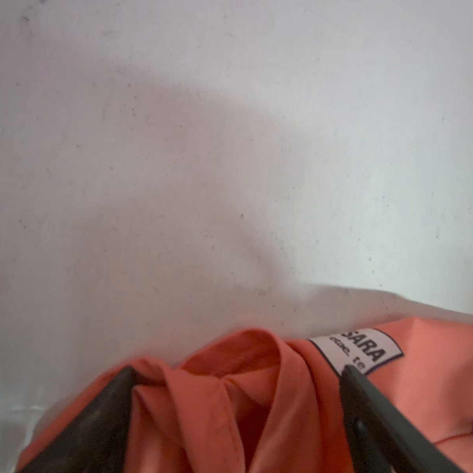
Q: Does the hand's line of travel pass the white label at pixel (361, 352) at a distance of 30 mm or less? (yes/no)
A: no
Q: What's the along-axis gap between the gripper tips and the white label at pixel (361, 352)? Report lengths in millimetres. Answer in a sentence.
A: To be level with the white label at pixel (361, 352), the gripper must still advance 18 mm.
